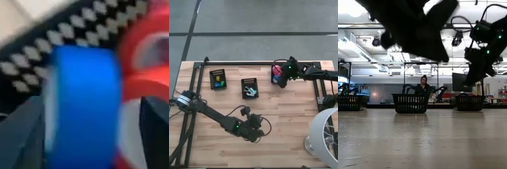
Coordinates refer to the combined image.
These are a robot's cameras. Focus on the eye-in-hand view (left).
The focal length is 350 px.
Between the spot at pixel (x=26, y=147) and the spot at pixel (x=82, y=108), the one that lies farther from the camera is the spot at pixel (x=82, y=108).
Of the pair the spot at pixel (x=155, y=168) and the blue roll at (x=83, y=113), the one farther out is the blue roll at (x=83, y=113).
The real-world distance between the spot at pixel (x=163, y=106) and the spot at pixel (x=24, y=68) is approximately 89 mm.
The straight-line distance between the blue roll at (x=83, y=113) and the spot at pixel (x=82, y=108) is 2 mm.
The spot at pixel (x=168, y=58) is at a depth of 170 mm.
Between the spot at pixel (x=163, y=106) and the spot at pixel (x=96, y=132), the lens is nearest to the spot at pixel (x=163, y=106).
The spot at pixel (x=24, y=68) sits 171 mm from the camera.
